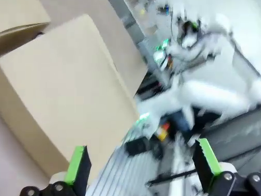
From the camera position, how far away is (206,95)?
2.737 feet

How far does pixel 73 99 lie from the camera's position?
1.051ft

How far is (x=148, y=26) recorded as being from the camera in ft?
6.92

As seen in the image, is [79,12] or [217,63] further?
[217,63]

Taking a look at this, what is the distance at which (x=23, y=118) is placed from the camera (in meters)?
0.26

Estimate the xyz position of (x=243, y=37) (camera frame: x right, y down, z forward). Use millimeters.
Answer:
(2048, -1090, 2851)

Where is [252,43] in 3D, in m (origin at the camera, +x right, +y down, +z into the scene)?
(2.248, -1.011, 2.833)

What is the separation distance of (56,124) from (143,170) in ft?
2.42

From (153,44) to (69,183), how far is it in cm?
223.6

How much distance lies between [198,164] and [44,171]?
298 millimetres

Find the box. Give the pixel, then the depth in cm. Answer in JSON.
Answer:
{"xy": [59, 90], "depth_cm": 30.0}

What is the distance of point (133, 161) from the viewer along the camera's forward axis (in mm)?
861

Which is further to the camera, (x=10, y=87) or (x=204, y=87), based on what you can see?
(x=204, y=87)

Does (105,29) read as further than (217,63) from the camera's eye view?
No

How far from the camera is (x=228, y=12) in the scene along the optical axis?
2735 millimetres

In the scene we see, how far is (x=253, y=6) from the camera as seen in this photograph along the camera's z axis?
2.53m

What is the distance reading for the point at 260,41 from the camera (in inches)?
109.01

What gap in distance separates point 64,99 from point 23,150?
4.93 inches
